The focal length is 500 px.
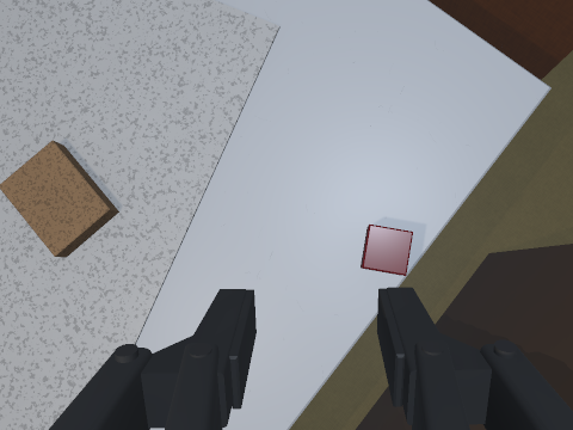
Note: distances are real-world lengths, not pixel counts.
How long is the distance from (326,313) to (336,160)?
14.1 centimetres

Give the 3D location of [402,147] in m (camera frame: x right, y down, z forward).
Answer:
(0.108, -0.063, 0.458)

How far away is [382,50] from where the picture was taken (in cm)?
47.0

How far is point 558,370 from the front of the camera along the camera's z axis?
21.89 inches

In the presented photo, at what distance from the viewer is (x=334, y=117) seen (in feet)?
1.535

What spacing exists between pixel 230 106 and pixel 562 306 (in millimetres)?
517

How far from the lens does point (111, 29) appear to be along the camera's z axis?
1.634 ft

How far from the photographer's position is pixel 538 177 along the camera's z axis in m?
1.233

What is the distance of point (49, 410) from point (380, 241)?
331 mm

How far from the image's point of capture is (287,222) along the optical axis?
1.516 ft

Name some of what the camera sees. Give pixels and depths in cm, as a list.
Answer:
- box (59, 200): 46.2 cm
- cube (387, 250): 41.3 cm

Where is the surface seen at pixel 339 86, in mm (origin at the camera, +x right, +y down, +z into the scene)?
(51, -122, 471)

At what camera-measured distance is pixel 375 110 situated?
465mm

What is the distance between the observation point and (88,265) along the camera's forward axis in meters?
0.474

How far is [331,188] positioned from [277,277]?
0.315 feet
